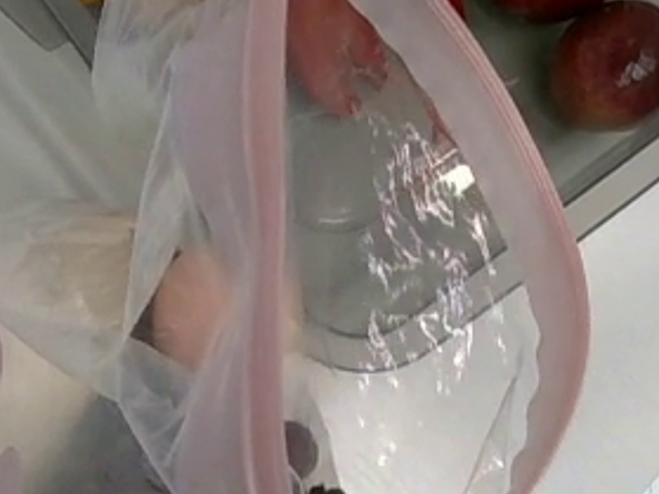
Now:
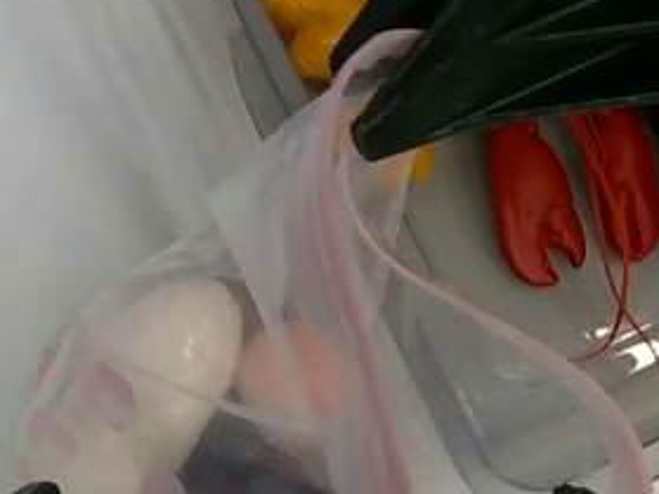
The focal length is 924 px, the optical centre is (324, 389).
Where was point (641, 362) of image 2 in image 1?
[460, 185]
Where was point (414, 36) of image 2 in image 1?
moved
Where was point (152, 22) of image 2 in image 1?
out of view
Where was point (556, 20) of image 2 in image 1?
moved
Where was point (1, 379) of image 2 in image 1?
out of view
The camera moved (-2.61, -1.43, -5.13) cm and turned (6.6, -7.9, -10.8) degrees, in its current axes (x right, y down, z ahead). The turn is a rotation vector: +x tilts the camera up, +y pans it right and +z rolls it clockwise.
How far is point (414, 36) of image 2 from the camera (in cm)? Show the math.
In image 1: it moved, so can't triangulate
Estimated depth ≈ 19.3 cm
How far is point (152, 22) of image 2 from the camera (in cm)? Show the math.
In image 1: out of view, so can't triangulate
Estimated depth ≈ 50.1 cm
